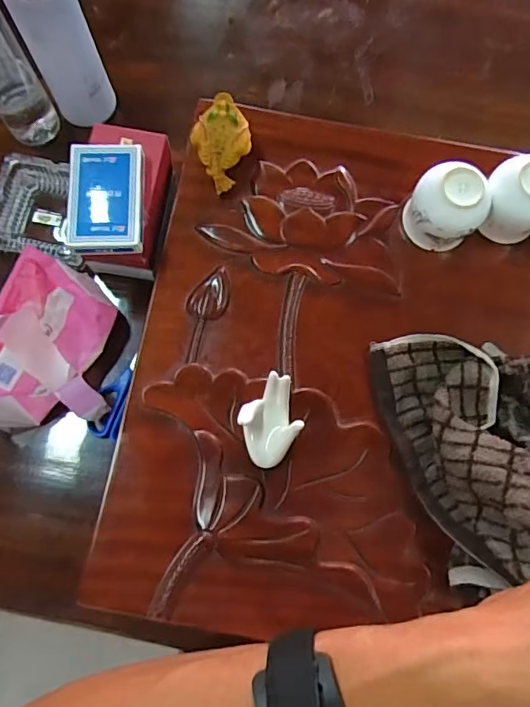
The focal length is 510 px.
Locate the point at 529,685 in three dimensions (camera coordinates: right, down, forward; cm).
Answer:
(10.6, 13.3, 20.5)

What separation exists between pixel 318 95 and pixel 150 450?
464 mm

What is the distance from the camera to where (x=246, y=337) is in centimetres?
48.7

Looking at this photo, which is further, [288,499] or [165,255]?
[165,255]

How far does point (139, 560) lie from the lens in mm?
435

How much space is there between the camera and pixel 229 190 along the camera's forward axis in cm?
51.0

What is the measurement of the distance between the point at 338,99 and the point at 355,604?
554mm

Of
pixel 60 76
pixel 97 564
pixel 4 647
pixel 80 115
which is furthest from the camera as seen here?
pixel 4 647

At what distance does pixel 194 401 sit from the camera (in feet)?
1.545

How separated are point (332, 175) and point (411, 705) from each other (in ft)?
1.464

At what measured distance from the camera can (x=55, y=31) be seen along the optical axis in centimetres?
48.1

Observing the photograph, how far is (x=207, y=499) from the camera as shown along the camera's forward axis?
1.470ft

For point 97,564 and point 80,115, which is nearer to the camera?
point 97,564

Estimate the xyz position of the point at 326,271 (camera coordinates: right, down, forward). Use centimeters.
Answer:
(6.0, -8.0, 49.7)

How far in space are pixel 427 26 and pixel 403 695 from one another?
70.9cm

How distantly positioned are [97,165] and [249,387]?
246mm

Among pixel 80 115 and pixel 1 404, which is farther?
pixel 80 115

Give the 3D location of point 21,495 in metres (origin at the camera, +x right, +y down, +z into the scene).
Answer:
(-0.246, 0.143, 0.516)

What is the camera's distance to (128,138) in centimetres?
48.7

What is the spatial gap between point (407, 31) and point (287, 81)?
16.6 cm

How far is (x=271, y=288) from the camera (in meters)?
0.496

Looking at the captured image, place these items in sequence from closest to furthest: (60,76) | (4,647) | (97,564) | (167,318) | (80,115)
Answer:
(97,564)
(167,318)
(60,76)
(80,115)
(4,647)

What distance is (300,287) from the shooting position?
495mm
